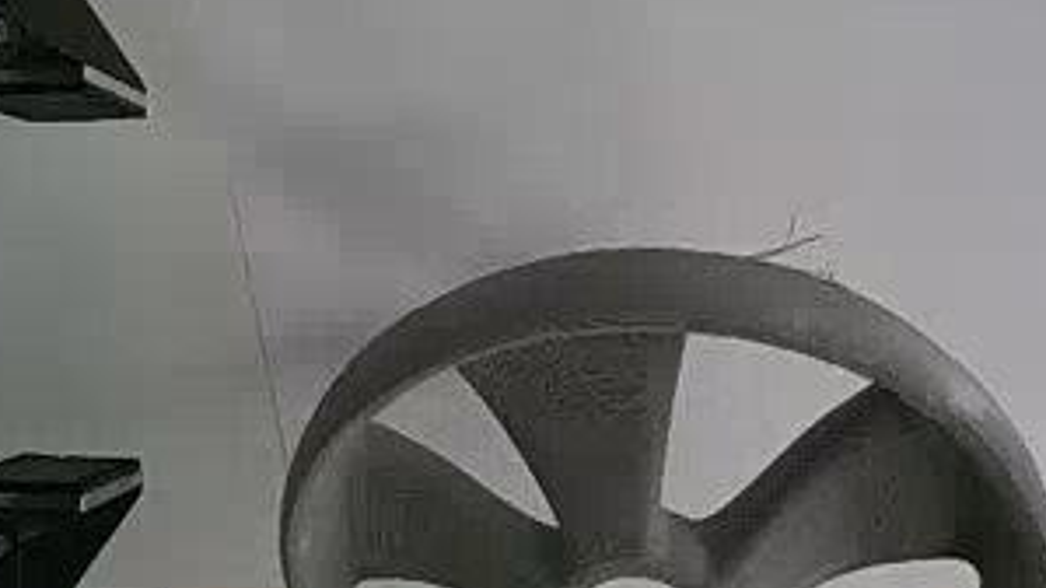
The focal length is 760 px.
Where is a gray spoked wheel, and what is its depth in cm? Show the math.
Pixel: (904, 481)
Endpoints: (292, 476), (1037, 476)
Size in pixels = 1037 − 292 = 745 px
Physical size ≈ 24.8 cm
Depth = focal length × physical size ÷ size in pixels = 760 × 24.8 ÷ 745 = 25.3 cm
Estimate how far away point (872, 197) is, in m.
0.43
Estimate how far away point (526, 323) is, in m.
0.23
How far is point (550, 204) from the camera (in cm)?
44.5
